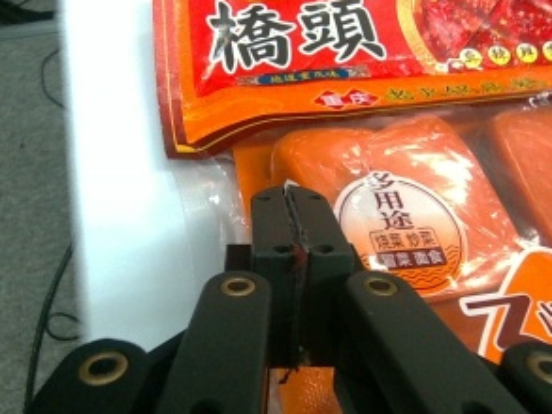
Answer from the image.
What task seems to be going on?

The gripper seems to be positioned over food packets, perhaps to pick one up.

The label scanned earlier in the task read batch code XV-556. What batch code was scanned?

XV-556

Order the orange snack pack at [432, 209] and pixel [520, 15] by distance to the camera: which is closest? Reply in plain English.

Of the orange snack pack at [432, 209] and pixel [520, 15], the camera is closer to the orange snack pack at [432, 209].

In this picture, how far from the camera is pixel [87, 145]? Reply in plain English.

Looking through the camera, pixel [87, 145] is about 13.5 cm away.

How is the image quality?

Well lit, slightly soft and grainy

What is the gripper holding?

Nothing visible; jaws look closed

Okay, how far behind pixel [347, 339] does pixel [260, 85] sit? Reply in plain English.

Behind pixel [347, 339], at a greater camera distance, sits pixel [260, 85], by 6.6 cm.

